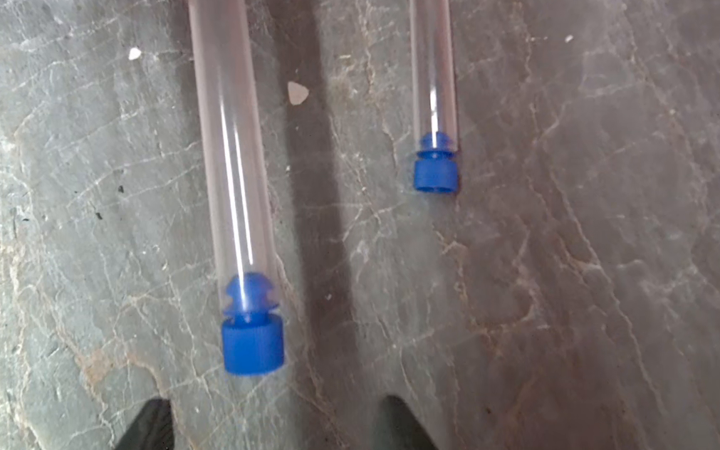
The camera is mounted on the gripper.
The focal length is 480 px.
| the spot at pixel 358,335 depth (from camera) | 18.8 centimetres |
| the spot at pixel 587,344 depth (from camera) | 21.7 centimetres |
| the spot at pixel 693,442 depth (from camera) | 22.9 centimetres |
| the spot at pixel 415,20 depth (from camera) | 19.6 centimetres |
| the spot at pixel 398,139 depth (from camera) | 19.5 centimetres |
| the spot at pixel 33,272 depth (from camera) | 15.1 centimetres |
